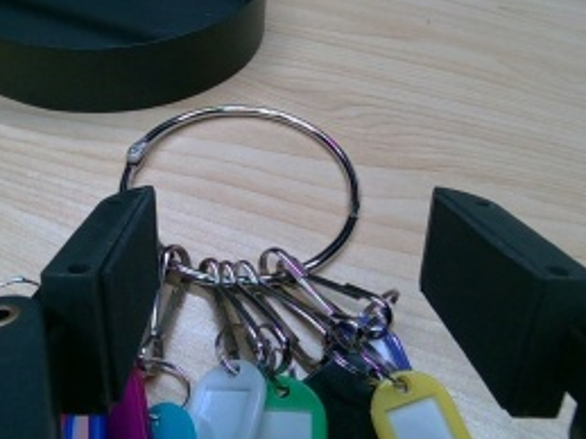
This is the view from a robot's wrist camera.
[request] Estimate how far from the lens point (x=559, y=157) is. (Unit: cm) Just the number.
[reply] 21.0
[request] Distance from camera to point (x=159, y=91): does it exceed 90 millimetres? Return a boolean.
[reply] true
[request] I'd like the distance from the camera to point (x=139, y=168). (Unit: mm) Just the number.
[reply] 179
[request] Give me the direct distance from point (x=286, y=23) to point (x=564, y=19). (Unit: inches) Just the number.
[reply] 6.5
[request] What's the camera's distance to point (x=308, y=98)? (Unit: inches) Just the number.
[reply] 8.6
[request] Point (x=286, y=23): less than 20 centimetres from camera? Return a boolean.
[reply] false
